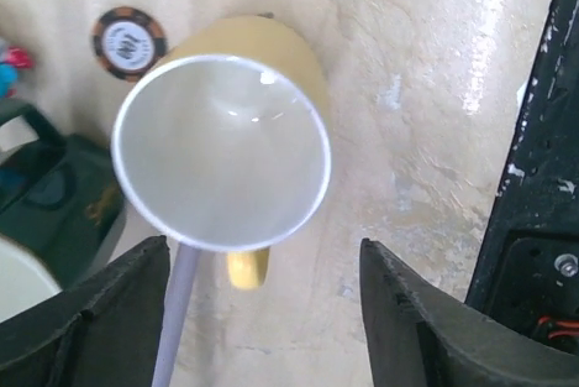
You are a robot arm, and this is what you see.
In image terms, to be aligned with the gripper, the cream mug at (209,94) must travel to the right.
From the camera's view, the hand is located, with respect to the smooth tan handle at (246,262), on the right.
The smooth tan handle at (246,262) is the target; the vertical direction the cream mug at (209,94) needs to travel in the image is down.
